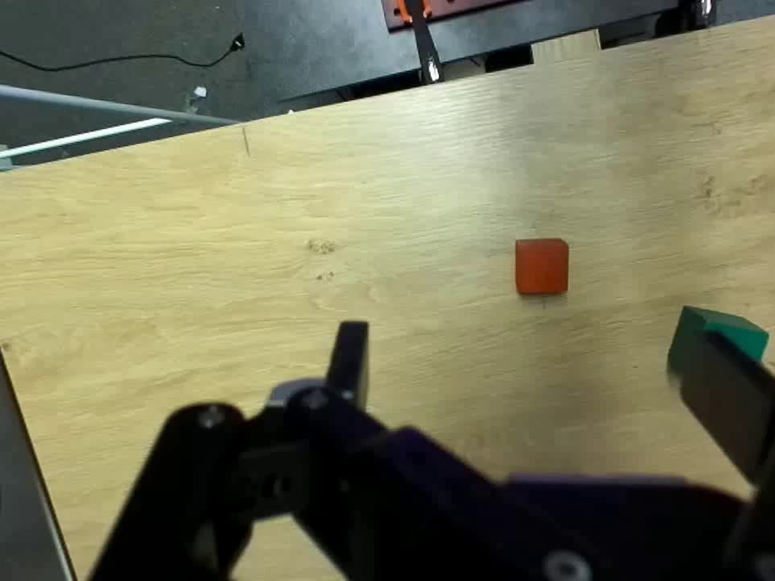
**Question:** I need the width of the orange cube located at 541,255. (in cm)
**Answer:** I'd put it at 4.4 cm.

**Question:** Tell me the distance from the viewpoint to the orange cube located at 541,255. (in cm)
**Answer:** Its depth is about 50.6 cm.

